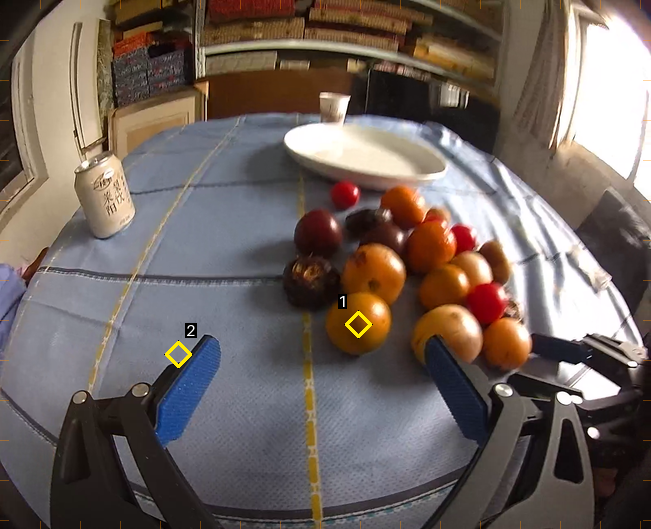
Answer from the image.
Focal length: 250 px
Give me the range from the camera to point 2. ~13.8 centimetres
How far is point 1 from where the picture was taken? ~13.7 centimetres
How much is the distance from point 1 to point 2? ~11.7 centimetres
